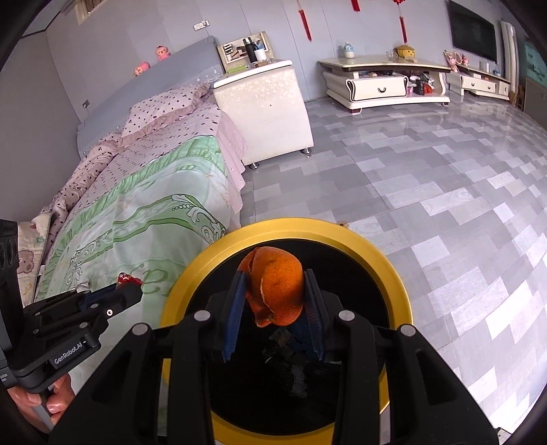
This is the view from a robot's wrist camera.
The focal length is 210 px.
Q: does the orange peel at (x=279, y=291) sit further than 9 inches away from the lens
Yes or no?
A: No
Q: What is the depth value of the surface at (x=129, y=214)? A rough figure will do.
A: Around 19 inches
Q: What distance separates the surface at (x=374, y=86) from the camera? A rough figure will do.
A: Around 53 inches
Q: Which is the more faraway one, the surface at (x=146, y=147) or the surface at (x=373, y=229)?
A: The surface at (x=146, y=147)
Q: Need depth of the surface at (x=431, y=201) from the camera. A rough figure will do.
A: Around 31 inches
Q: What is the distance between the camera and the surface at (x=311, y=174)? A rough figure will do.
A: Around 45 inches
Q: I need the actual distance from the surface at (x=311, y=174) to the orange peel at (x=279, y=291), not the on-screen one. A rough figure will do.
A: Around 43 inches
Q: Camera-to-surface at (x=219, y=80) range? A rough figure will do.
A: Around 37 inches
